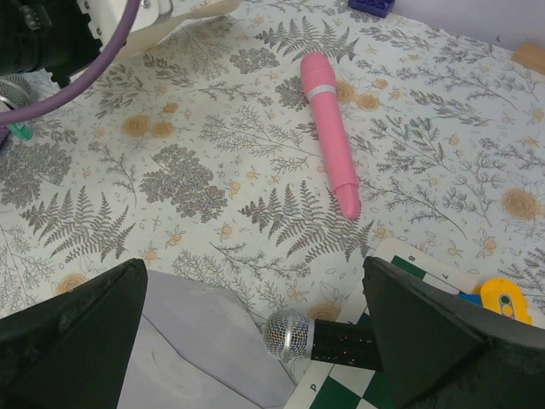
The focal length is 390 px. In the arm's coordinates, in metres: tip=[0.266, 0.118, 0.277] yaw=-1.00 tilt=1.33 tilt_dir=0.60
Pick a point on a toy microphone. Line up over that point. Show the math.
Toy microphone: at (319, 79)
Where the gripper would land: (282, 346)
Error right in the picture ≈ 0.057 m
Error up in the picture ≈ 0.326 m
Picture right, in the arm's axes = (cos(yaw), sin(yaw)) = (cos(-1.00), sin(-1.00)) = (0.540, -0.841)
Picture up, in the arm's axes = (-sin(yaw), cos(yaw)) = (0.841, 0.540)
Move = error right × picture right + error up × picture up = 0.057 × (0.540, -0.841) + 0.326 × (0.841, 0.540) = (0.305, 0.128) m
Goal = tip + move = (0.266, 0.118) + (0.305, 0.128) = (0.571, 0.246) m
Distance to move = √(0.305² + 0.128²) = 0.331 m
Lined up before moving (within 0.02 m)? 0.331 ≥ 0.02, so no
